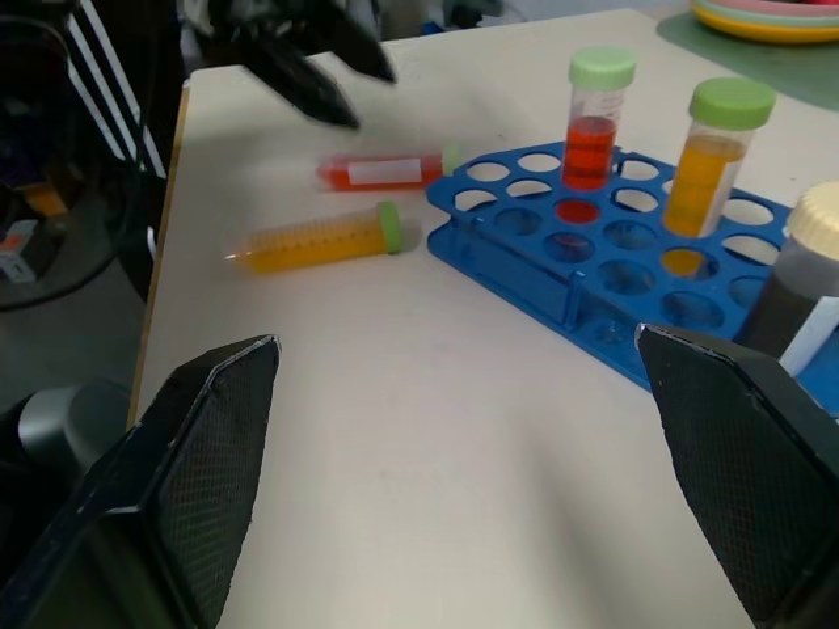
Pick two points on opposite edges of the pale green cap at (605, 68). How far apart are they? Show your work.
Physical size ≈ 3.2 cm
Edges: (571, 64), (633, 72)
Apparent size = √((633 − 571)² + (72 − 64)²) = 63 px
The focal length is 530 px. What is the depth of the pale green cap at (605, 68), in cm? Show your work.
Distance = focal length × physical size / apparent size = 530 × 3.2 / 63 = 26.9 cm
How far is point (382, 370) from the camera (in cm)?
28.1
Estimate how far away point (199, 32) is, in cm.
29.6
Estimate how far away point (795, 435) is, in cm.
6.2
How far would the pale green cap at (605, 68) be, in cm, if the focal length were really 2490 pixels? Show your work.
Distance = focal length × physical size / apparent size = 2490 × 3.2 / 63 = 126.5 cm
